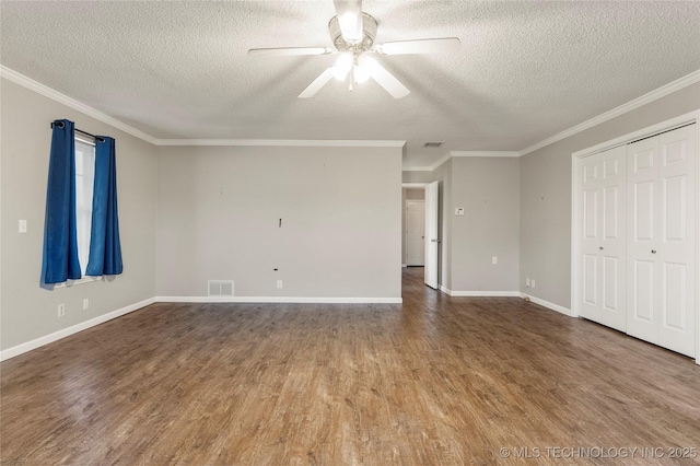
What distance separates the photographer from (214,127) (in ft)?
14.2

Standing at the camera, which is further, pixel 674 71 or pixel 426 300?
pixel 426 300

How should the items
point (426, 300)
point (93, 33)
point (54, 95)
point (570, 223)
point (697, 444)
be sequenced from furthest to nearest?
point (426, 300), point (570, 223), point (54, 95), point (93, 33), point (697, 444)

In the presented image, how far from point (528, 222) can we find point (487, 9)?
412 centimetres

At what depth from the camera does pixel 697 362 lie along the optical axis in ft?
8.97

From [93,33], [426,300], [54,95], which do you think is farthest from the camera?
[426,300]

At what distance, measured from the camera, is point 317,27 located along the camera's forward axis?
2.18m

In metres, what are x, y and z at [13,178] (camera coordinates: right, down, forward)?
(-3.06, -0.49, 2.85)

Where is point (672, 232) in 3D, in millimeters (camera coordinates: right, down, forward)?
(3121, -5, 3041)

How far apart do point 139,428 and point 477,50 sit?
342cm

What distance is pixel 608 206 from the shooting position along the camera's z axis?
378 cm

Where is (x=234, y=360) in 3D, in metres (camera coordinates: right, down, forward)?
(-1.03, 1.14, 2.80)

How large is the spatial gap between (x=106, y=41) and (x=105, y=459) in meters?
2.72

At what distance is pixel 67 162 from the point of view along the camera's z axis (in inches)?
127

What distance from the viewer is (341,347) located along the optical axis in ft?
10.3

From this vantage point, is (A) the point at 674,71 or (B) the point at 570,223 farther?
(B) the point at 570,223

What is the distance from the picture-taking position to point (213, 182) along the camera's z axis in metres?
5.04

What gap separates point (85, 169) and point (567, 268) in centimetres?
634

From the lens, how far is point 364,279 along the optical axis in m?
5.05

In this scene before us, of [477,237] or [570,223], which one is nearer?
[570,223]

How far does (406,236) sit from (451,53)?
772 cm

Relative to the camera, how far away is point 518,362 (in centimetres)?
278

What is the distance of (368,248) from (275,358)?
256cm
